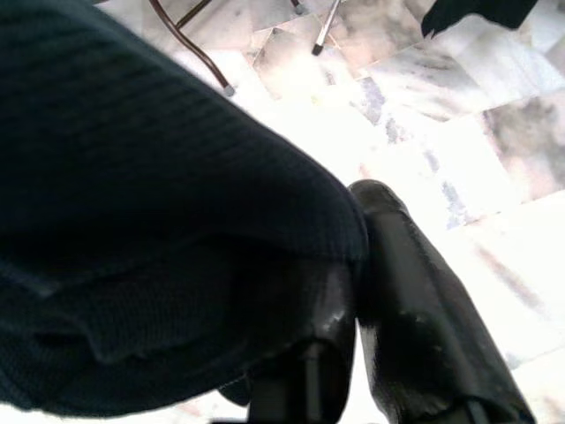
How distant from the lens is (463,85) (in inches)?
43.19

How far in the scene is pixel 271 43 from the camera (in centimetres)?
113.2

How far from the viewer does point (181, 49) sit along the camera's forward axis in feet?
3.603

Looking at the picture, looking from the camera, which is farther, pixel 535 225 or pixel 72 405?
pixel 535 225

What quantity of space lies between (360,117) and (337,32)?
14.73 inches

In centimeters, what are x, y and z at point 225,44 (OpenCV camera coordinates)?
(-18.8, -52.0, 112.0)

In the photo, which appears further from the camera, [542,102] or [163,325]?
[542,102]

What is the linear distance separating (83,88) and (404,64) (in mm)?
1224

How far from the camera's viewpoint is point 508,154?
0.978 metres

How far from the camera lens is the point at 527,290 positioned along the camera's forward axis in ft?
2.675

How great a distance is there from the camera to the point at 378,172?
0.930 metres

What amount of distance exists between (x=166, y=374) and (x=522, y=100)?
1.304 meters

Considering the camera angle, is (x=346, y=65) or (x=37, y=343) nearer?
(x=37, y=343)

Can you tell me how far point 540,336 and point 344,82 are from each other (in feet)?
2.680

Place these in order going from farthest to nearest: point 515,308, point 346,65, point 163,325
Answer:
point 346,65
point 515,308
point 163,325

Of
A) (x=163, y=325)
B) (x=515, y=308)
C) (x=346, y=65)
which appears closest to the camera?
(x=163, y=325)

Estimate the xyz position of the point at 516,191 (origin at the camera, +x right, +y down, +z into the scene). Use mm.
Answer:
(607, -46, 925)

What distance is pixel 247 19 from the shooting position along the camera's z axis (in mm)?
1185

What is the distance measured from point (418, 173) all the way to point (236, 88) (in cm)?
56.6

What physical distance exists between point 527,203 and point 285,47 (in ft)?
2.718

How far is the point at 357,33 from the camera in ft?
3.887

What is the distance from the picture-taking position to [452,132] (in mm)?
1004

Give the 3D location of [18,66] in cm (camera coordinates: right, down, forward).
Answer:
(-4.5, -2.4, 6.0)
